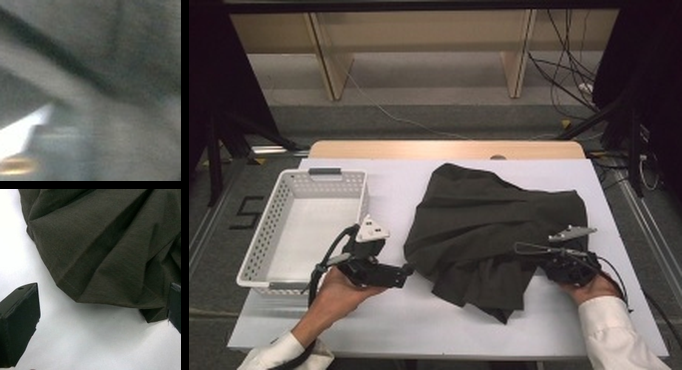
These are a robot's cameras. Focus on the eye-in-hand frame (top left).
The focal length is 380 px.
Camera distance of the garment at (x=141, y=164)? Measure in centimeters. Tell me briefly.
Along the camera's viewing axis, the garment at (x=141, y=164) is 10 centimeters out.
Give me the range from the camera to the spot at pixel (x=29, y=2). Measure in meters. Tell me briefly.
The spot at pixel (x=29, y=2) lies at roughly 0.10 meters from the camera.
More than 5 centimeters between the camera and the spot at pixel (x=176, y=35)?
Yes
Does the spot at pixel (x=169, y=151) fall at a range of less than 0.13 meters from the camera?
Yes
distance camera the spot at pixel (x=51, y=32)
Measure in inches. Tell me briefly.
In camera coordinates, the spot at pixel (x=51, y=32) has a depth of 4 inches.
